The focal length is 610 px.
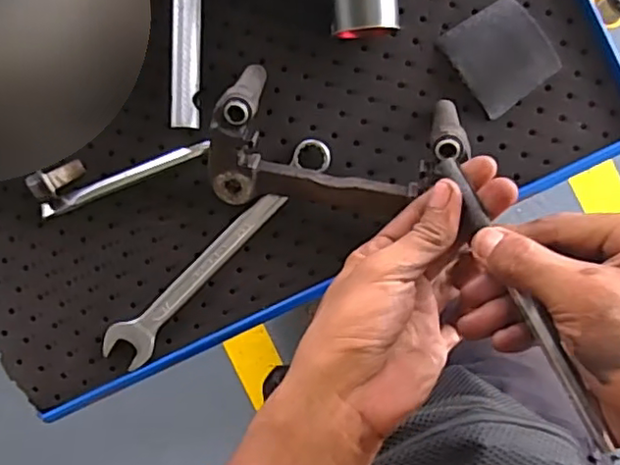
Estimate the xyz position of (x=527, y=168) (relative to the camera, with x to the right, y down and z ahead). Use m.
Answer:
(0.150, -0.044, 0.422)

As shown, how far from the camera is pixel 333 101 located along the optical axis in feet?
1.399

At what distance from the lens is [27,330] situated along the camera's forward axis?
1.416ft

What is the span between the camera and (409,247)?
326mm

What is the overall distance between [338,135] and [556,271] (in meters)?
0.197

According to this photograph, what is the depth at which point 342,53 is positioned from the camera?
0.424 metres

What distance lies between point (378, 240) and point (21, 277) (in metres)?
0.256

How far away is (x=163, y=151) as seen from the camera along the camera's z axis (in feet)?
1.418

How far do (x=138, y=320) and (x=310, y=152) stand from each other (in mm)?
167

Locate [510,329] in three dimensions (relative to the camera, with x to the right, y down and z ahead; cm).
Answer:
(10.1, 4.9, 30.7)

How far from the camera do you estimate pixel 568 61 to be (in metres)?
0.421

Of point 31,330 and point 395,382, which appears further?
point 31,330

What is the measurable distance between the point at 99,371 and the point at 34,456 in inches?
90.03

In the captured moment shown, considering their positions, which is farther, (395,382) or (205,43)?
(205,43)

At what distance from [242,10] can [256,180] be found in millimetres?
120

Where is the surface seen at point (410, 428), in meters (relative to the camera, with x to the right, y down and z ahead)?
(0.071, 0.137, 0.429)

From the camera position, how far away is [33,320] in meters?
0.431

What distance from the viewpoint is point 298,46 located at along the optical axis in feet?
1.396

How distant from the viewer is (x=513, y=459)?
0.401m

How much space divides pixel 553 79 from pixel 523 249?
185 mm

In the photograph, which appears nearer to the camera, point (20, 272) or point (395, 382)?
point (395, 382)
